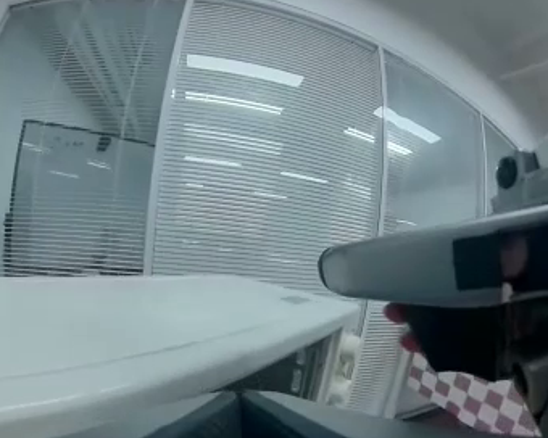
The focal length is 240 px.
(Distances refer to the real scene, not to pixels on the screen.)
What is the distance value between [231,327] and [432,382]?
156.6 cm

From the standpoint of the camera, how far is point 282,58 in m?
1.15

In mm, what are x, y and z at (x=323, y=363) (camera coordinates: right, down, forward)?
(64, 170, 261)

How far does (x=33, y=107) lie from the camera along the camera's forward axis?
0.78 metres

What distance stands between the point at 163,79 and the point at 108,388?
122.3cm

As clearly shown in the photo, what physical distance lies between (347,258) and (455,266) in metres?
0.04

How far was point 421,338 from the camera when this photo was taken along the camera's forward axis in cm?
11.8

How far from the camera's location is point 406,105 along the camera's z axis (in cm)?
141.9

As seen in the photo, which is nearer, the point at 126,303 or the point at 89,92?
the point at 126,303

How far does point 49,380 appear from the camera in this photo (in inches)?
2.34

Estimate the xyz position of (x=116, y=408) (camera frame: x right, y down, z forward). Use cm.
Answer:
(-6.2, 7.5, 6.6)

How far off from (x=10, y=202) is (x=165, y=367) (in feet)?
4.24

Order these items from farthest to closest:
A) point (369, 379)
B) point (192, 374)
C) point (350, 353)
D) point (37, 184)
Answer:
point (369, 379)
point (37, 184)
point (350, 353)
point (192, 374)

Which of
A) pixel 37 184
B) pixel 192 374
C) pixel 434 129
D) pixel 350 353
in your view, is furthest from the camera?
pixel 434 129

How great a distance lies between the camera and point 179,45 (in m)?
0.98

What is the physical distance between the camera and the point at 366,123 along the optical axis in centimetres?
128.7

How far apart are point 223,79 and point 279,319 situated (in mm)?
1128

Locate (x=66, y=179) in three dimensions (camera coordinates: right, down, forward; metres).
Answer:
(-0.864, -0.209, 0.823)

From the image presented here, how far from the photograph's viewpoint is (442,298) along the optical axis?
0.08 metres

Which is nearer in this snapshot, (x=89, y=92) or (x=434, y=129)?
(x=89, y=92)

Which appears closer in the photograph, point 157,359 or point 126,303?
point 157,359

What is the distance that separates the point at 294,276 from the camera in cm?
109.0

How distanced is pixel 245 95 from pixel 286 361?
1.09 m
